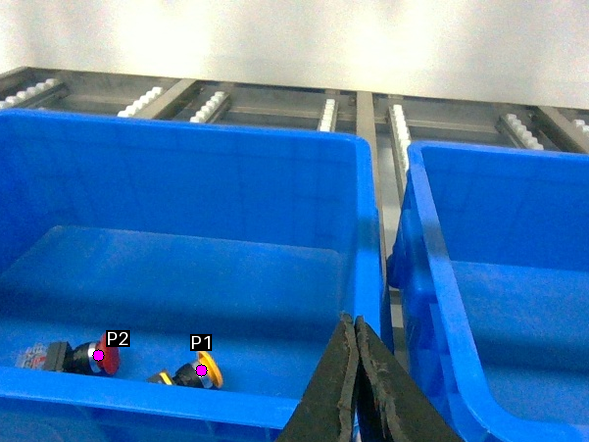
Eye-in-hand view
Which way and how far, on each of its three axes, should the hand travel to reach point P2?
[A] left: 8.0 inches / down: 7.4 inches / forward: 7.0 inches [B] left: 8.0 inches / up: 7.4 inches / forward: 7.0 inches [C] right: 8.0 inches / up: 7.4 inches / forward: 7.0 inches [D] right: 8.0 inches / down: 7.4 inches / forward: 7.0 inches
[A]
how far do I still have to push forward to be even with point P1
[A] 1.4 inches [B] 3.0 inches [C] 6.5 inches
[C]
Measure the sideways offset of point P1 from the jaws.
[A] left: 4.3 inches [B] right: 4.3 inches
[A]
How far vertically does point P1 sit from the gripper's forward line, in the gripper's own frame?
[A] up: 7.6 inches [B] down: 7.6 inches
[B]
